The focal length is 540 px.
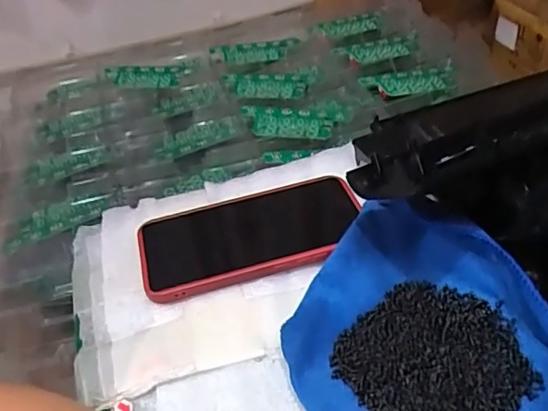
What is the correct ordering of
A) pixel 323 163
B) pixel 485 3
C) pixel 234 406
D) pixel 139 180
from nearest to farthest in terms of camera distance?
pixel 234 406, pixel 323 163, pixel 139 180, pixel 485 3

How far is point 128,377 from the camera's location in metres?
0.325

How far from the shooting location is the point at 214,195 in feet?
1.411

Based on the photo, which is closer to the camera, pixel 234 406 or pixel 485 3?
pixel 234 406

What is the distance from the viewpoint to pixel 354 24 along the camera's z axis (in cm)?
81.2

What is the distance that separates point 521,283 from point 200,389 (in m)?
0.196

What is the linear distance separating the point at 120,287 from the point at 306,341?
0.473ft

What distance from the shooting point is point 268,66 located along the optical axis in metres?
0.767

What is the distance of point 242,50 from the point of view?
2.602 feet

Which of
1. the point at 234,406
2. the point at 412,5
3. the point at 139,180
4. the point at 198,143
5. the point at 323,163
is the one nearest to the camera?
the point at 234,406

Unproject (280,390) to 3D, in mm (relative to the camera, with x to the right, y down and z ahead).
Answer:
(4, 108, 314)

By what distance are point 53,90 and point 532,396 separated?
749 millimetres

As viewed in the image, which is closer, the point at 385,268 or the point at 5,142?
the point at 385,268

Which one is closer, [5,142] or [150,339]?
[150,339]

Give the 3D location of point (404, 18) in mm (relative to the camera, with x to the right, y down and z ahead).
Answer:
(206, -294, 845)

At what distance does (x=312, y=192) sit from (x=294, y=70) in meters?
0.358

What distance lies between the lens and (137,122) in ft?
2.265

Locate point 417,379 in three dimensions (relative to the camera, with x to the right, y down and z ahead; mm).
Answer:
(80, 97, 300)

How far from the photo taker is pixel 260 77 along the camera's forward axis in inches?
28.87

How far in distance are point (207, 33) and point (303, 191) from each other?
20.26 inches

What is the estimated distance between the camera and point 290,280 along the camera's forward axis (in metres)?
0.372

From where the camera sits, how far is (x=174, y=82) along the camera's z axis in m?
0.759

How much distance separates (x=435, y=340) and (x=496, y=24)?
1.552 m
